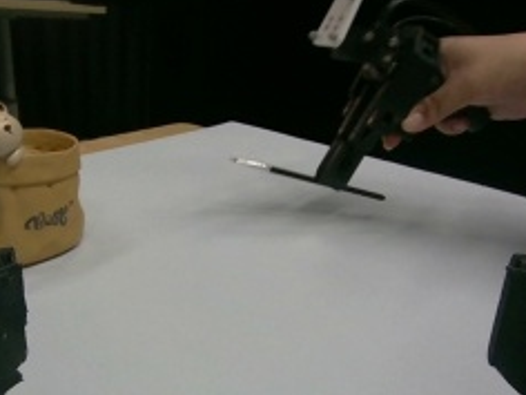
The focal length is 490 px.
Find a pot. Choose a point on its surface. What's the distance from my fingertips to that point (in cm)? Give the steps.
Where the fingertips would meet: pixel (252, 284), depth ≈ 11.4 cm
Pot: pixel (21, 193), depth ≈ 30.7 cm
Forward = object depth - fingertip depth = 30.7 - 11.4 = 19.3 cm
Right of the fingertips ≈ -13.1 cm
Down from the fingertips ≈ -4.5 cm
Total distance = sqrt(forward^2 + right^2 + down^2) = sqrt(19.3^2 + (-13.1)^2 + (-4.5)^2) = 23.8 cm
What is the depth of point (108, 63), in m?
2.48
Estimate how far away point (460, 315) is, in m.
0.33
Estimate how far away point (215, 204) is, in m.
0.47
